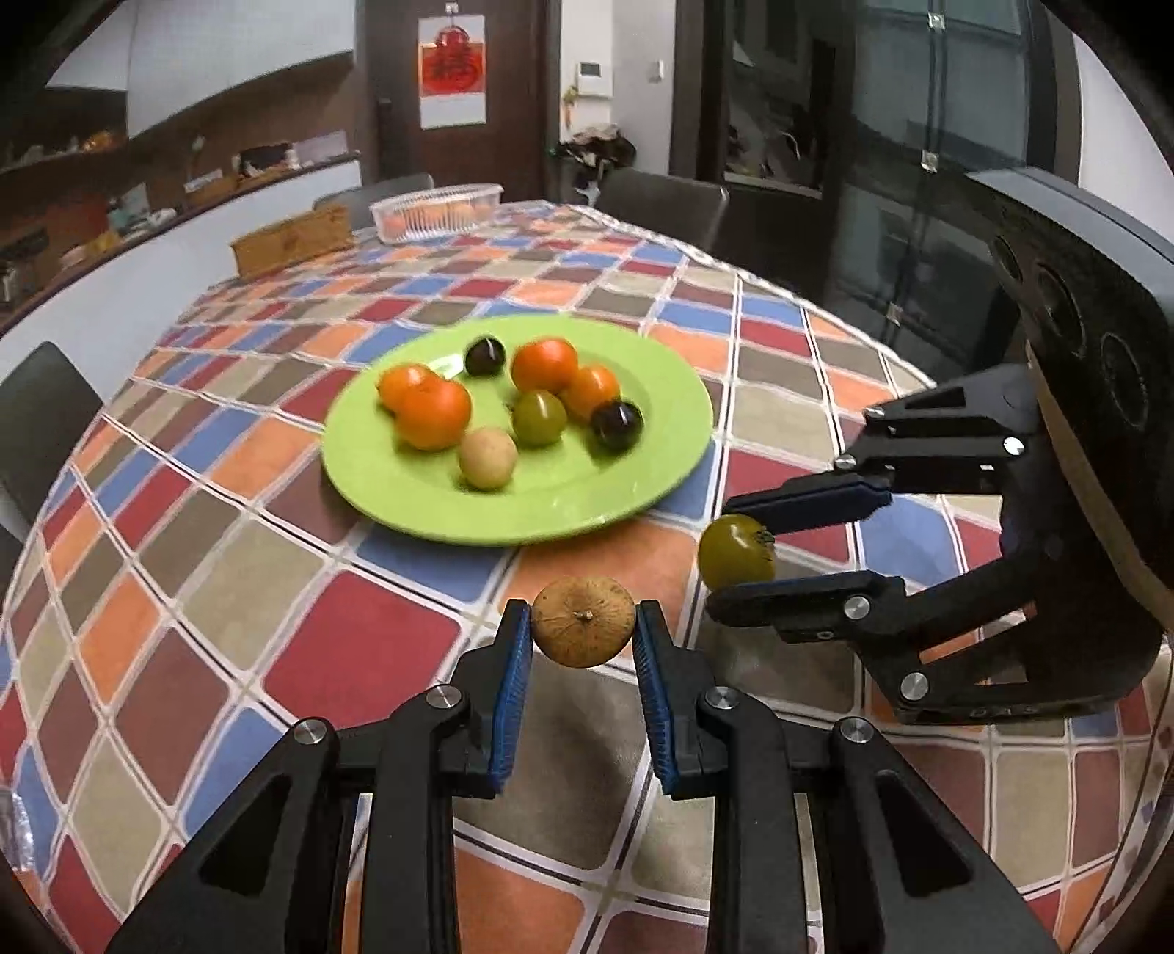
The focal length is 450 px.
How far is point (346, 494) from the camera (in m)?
0.182
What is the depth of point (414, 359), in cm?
28.2
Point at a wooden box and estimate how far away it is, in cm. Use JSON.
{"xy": [315, 233], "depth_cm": 64.6}
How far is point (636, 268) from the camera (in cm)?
49.7
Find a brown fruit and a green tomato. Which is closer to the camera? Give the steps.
Brown fruit: pixel (580, 617), depth ~ 11.0 cm
Green tomato: pixel (735, 551), depth ~ 13.2 cm
Depths: 11.0 < 13.2
Closer to the camera: brown fruit
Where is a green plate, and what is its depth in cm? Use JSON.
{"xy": [569, 488], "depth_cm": 19.9}
